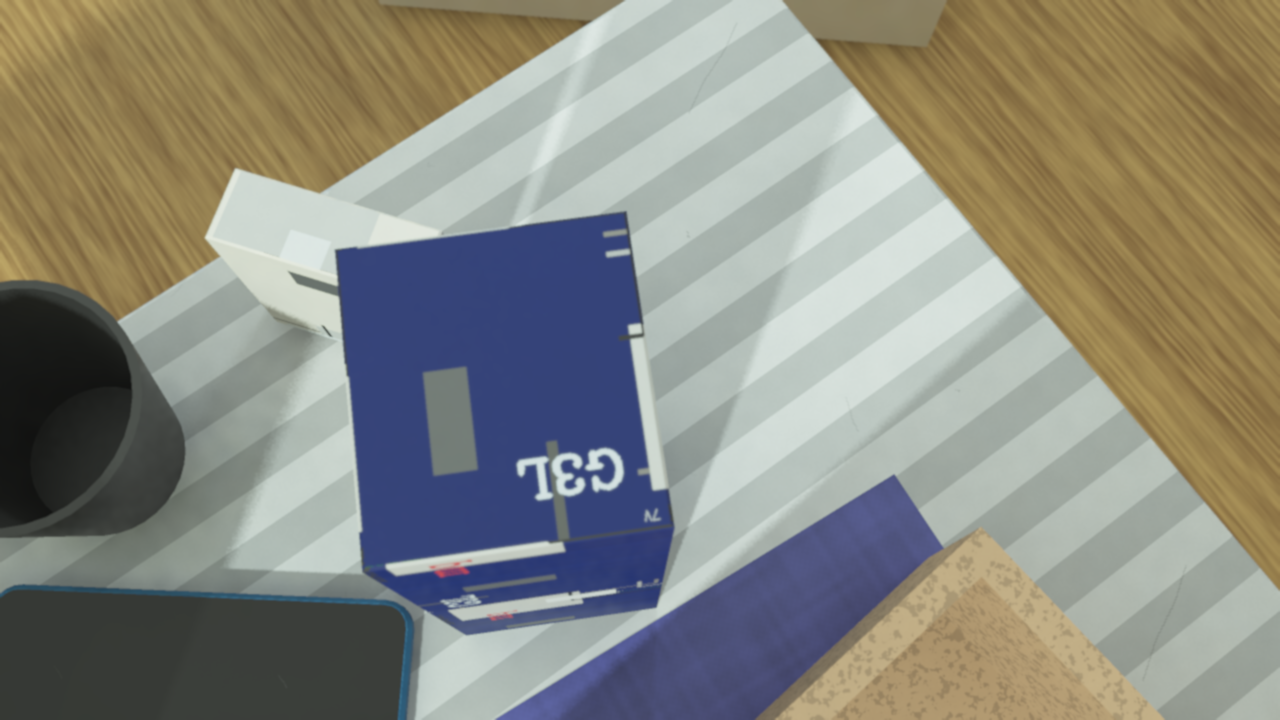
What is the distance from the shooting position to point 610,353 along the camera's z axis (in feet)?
0.981

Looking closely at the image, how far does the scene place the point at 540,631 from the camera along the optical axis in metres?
0.471

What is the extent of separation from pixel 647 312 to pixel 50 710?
0.256m

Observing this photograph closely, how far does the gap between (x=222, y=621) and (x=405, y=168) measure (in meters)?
0.187

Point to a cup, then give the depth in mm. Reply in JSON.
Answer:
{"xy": [78, 419], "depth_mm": 487}

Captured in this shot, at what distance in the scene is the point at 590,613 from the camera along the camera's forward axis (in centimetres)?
45.6

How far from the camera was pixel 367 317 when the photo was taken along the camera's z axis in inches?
11.85

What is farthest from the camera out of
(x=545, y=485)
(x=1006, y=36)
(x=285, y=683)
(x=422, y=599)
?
(x=1006, y=36)

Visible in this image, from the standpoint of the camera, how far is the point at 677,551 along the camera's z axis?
0.480m

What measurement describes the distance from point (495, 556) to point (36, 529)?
0.611 ft

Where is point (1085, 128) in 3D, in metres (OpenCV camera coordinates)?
(0.486, -0.253, 1.427)

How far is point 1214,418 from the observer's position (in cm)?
133.8

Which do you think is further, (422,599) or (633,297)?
(422,599)

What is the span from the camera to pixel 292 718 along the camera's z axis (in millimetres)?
454

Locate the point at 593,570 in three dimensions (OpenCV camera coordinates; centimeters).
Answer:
(-1.2, 5.5, 34.1)

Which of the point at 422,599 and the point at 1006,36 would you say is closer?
the point at 422,599

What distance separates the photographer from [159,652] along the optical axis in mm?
460

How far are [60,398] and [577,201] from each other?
208mm
